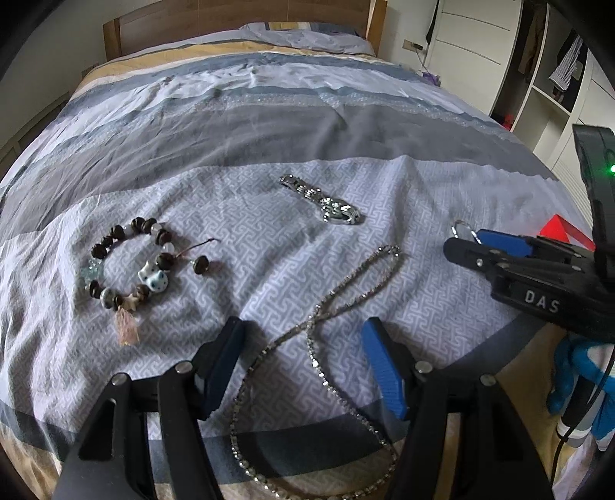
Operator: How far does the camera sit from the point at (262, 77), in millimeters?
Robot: 364 millimeters.
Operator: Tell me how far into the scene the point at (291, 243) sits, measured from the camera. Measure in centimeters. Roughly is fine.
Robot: 13 centimeters.
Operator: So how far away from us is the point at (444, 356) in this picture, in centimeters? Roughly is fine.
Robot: 10 centimeters.
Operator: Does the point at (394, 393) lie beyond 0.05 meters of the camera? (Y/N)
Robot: Y.
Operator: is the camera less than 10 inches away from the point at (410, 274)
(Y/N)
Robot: Y.
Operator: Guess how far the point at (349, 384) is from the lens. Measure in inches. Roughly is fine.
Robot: 4 inches.
